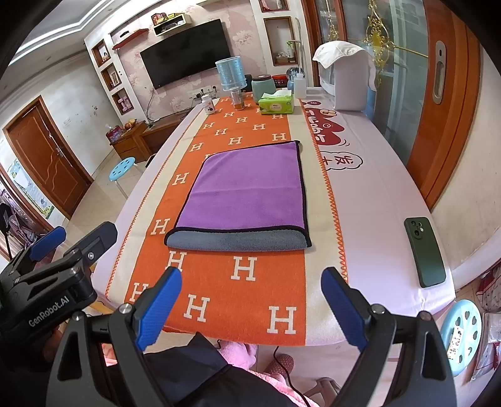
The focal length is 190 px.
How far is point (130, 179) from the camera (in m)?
2.137
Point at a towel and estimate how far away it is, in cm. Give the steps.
Pixel: (247, 191)
Endpoints: (181, 208), (305, 194)
Size in pixels = sqrt((305 - 181)^2 + (208 - 194)^2) = 125 px
Physical size: about 29.5 cm
Distance = focal length * physical size / size in pixels = 190 * 29.5 / 125 = 44.8 cm
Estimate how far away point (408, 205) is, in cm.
33.1
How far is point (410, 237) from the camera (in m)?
0.281
